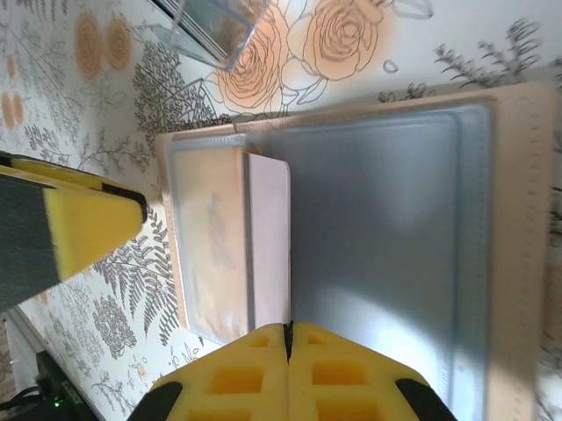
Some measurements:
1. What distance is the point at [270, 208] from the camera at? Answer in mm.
120
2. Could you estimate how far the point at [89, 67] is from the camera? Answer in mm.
221
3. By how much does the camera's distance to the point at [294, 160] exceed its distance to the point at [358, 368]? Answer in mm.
51
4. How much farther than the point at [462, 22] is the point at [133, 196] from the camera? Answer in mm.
84
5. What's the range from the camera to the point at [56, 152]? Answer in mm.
284
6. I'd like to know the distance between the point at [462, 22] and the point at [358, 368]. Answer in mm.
87
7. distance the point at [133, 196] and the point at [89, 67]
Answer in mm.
113
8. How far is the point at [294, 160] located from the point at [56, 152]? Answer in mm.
256
